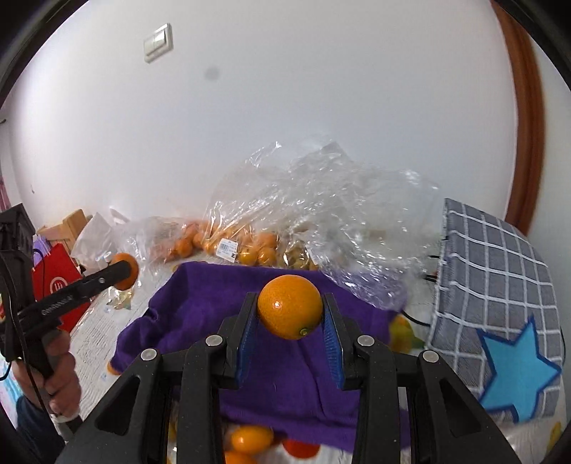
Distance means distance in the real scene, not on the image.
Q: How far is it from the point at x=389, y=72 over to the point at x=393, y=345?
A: Looks like 43.2 centimetres.
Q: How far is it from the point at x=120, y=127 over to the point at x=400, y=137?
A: Looks like 71.2 centimetres.
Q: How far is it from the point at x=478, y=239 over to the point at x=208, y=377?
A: Looks like 36.4 centimetres.
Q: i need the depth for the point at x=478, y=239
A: About 24.0 centimetres from the camera.
